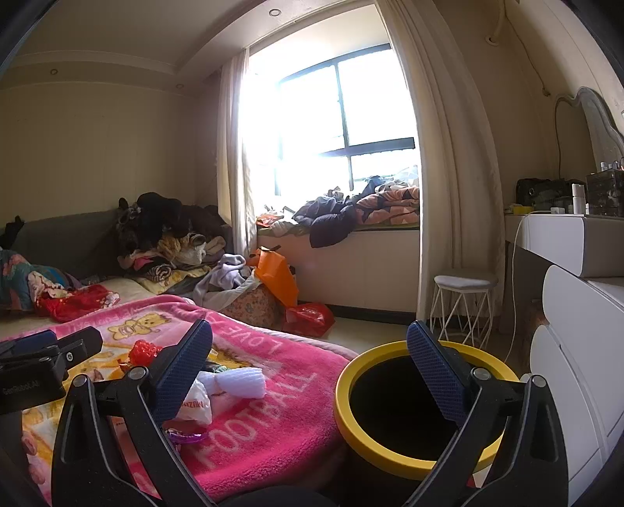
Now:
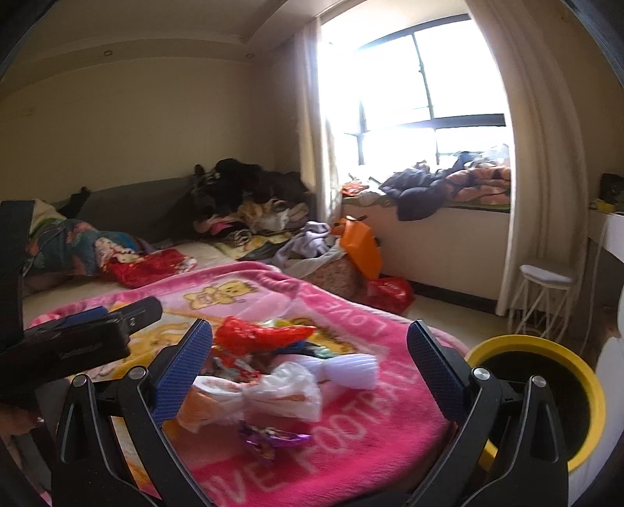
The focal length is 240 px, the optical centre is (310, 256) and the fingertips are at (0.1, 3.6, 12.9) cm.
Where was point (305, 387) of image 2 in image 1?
[197, 394]
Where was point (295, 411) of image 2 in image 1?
[192, 415]
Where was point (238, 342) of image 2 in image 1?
[145, 360]
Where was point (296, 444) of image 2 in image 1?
[192, 441]
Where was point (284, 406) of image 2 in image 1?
[183, 412]
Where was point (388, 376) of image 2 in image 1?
[280, 386]
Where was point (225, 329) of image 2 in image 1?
[135, 350]
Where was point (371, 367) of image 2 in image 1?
[256, 378]
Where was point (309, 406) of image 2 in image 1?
[203, 410]
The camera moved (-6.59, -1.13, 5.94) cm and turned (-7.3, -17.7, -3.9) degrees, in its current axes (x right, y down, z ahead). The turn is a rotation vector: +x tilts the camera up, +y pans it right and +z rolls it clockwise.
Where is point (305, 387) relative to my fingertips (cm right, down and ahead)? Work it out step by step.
Match in image 1: (197, 394)
Lens distortion: too large to triangulate
Estimated depth ≈ 23.3 cm
Right of the camera ≈ -0.5 cm
Down from the camera ≈ 14.3 cm
Offset = (right, down, depth) − fingertips = (-0.5, 14.3, 23.3) − (0.1, 3.6, 12.9) = (-0.6, 10.7, 10.4) cm
If I closed now, would that point be between the fingertips? no
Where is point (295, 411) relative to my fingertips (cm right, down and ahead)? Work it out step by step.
Match in image 1: (192, 415)
Lens distortion: too large to triangulate
Estimated depth ≈ 21.9 cm
Right of the camera ≈ -1.7 cm
Down from the camera ≈ 16.8 cm
Offset = (right, down, depth) − fingertips = (-1.7, 16.8, 21.9) − (0.1, 3.6, 12.9) = (-1.8, 13.2, 9.0) cm
If I closed now, would that point be between the fingertips? no
